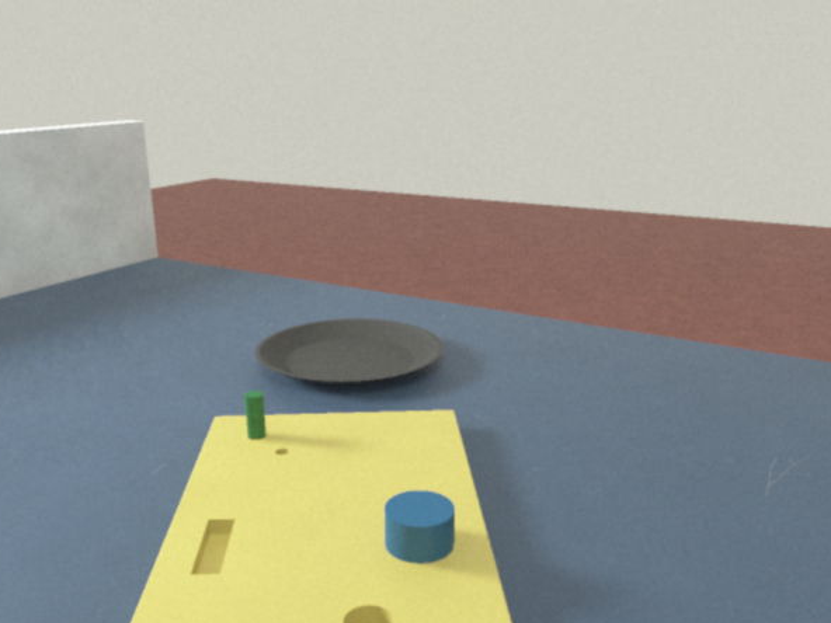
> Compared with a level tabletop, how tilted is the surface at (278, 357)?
~25 degrees
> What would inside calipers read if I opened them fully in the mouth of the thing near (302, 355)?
~12 cm
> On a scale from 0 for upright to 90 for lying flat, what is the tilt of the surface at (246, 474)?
~90 degrees
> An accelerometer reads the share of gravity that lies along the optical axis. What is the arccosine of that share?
~73 degrees
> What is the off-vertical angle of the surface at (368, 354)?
~90 degrees
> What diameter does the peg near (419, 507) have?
~3 cm
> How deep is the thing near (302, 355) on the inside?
~1 cm
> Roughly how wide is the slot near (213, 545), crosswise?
~1 cm
